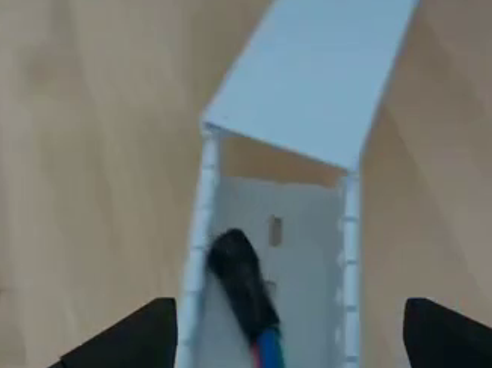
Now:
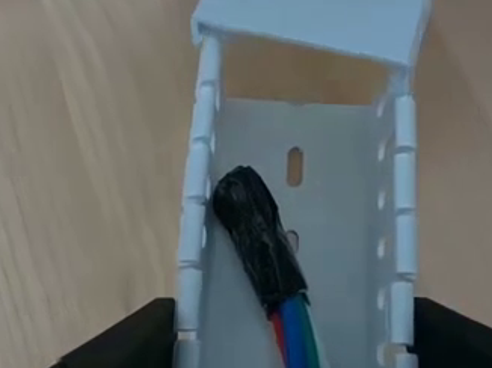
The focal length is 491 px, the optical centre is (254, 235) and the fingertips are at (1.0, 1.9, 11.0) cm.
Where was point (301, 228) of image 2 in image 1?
[278, 279]
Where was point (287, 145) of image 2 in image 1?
[270, 215]
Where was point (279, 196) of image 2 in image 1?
[262, 253]
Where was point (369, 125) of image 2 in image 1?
[332, 202]
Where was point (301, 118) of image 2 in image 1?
[282, 194]
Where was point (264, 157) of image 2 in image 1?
[252, 223]
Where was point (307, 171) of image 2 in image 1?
[285, 235]
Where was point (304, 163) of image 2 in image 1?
[282, 229]
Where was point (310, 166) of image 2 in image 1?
[287, 231]
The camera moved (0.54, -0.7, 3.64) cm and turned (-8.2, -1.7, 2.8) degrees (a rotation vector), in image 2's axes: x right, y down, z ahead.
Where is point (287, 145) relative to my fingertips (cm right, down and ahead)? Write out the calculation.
Same point in image 1: (270, 215)
Lens distortion: small
Without the rotation = (270, 215) rotated by (8.2, 1.7, -2.8) degrees = (282, 143)
Disparity in x = 282 - 287 = -5 px, too small to triangulate
Estimated depth ≈ 13.9 cm
Right of the camera = (x - centre x) * depth / focal length = (287 - 254) * 13.9 / 491 = 0.9 cm
Down from the camera = (y - centre y) * depth / focal length = (145 - 235) * 13.9 / 491 = -2.5 cm
Offset = (right, down, depth) - fingertips = (0.9, -2.5, 13.9) - (1.0, 1.9, 11.0) = (-0.1, -4.4, 2.9) cm
Between the fingers? no
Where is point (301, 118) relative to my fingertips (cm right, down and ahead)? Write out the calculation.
Same point in image 1: (282, 194)
Lens distortion: small
Without the rotation = (282, 194) rotated by (8.2, 1.7, -2.8) degrees = (294, 120)
Disparity in x = 294 - 301 = -7 px, too small to triangulate
Estimated depth ≈ 14.2 cm
Right of the camera = (x - centre x) * depth / focal length = (301 - 254) * 14.2 / 491 = 1.4 cm
Down from the camera = (y - centre y) * depth / focal length = (118 - 235) * 14.2 / 491 = -3.4 cm
Offset = (right, down, depth) - fingertips = (1.4, -3.4, 14.2) - (1.0, 1.9, 11.0) = (0.4, -5.3, 3.2) cm
Between the fingers? no
